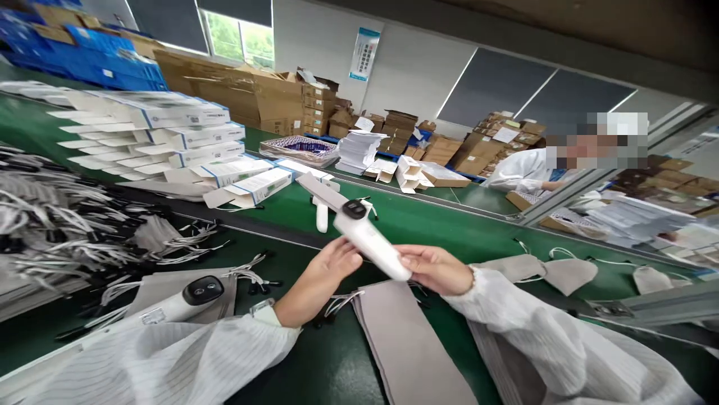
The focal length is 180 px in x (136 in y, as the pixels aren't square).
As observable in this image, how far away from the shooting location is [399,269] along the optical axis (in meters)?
0.22

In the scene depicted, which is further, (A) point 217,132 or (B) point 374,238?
(A) point 217,132

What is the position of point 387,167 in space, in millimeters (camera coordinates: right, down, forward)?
(91, -186, 675)

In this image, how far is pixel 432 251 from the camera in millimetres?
230

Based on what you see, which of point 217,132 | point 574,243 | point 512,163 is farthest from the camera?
point 512,163

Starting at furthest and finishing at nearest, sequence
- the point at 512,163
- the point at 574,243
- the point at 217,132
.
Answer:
the point at 512,163 > the point at 574,243 > the point at 217,132

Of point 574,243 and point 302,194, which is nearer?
point 302,194

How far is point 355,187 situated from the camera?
0.57 metres

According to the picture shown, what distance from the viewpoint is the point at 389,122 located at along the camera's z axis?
2856mm

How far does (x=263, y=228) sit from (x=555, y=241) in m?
0.88

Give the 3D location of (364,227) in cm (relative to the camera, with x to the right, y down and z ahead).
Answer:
(0.1, 3.8, 21.6)

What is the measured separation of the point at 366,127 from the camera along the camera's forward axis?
2.68 m

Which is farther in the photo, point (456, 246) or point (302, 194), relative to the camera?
point (302, 194)

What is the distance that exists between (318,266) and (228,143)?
50.7cm

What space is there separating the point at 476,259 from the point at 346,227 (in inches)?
15.22

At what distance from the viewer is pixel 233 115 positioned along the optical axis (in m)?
0.87

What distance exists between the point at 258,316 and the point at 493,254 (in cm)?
52.3

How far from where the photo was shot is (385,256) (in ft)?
0.71

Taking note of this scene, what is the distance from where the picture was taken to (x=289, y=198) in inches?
18.38

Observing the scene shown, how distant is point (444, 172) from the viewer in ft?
2.66

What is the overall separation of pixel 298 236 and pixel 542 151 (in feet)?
3.89

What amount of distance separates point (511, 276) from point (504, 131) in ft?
10.53

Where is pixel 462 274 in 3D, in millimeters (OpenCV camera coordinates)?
(111, 104, 196)
